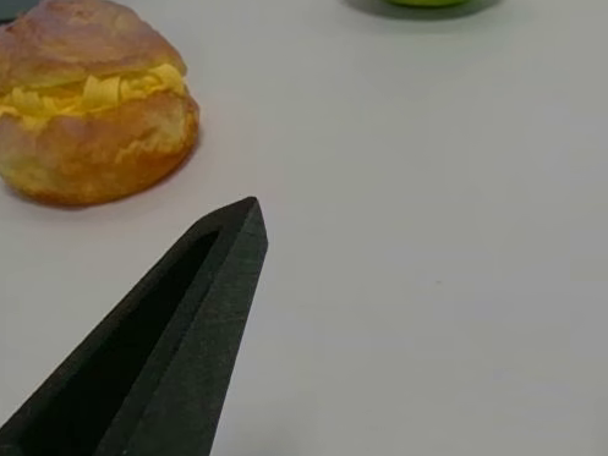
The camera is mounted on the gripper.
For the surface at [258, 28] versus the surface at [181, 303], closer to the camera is the surface at [181, 303].
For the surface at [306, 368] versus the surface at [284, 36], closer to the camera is the surface at [306, 368].
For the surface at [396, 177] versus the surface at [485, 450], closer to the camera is the surface at [485, 450].
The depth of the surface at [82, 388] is 9 centimeters.
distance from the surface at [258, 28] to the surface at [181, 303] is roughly 33 centimeters
